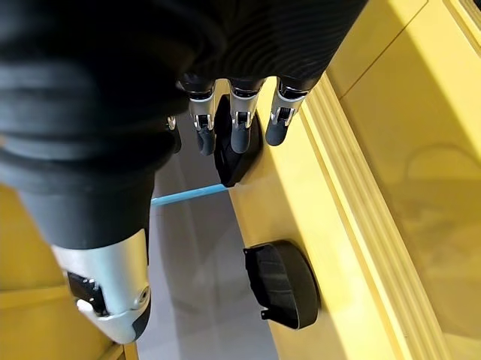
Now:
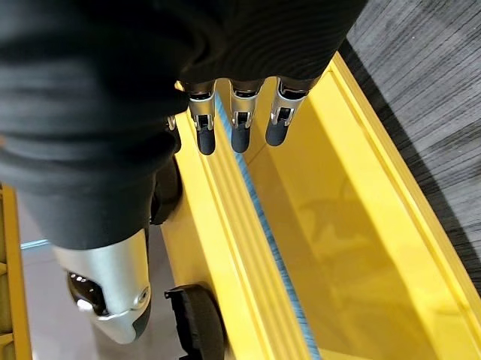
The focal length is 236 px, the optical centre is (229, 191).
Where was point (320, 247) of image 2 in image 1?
[409, 212]
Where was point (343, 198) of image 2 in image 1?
[449, 152]
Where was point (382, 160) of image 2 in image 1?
out of view
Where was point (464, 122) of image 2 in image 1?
out of view
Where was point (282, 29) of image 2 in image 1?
on the gripper
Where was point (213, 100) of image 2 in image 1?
on the gripper
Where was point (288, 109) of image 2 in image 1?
on the gripper
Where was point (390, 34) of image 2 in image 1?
out of view
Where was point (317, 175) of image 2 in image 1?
[413, 128]
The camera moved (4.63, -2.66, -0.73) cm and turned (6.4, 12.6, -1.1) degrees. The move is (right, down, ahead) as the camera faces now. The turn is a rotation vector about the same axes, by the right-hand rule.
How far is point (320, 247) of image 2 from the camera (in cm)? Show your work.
In image 1: (409, 212)
Lens distortion: small
Corrected for the turn = (409, 212) rotated by (-6.4, -12.6, 1.1) degrees = (339, 237)
Shift in x = 339 - 320 = 19 px
Pixels from centre = 339 - 229 = 110 px
Depth = (focal length * move right - pixels from centre * move ahead) / shift = (236 * 4.63 - 110 * (-0.73)) / 19 = (1092.68 - (-80.3)) / 19 = 1172.98 / 19 = 61.7 cm
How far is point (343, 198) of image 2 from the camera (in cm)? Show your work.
In image 1: (449, 152)
Lens distortion: small
Corrected for the turn = (449, 152) rotated by (-6.4, -12.6, 1.1) degrees = (366, 186)
Shift in x = 366 - 343 = 23 px
Pixels from centre = 366 - 229 = 137 px
Depth = (focal length * move right - pixels from centre * move ahead) / shift = (236 * 4.63 - 137 * (-0.73)) / 23 = (1092.68 - (-100.01)) / 23 = 1192.69 / 23 = 51.9 cm
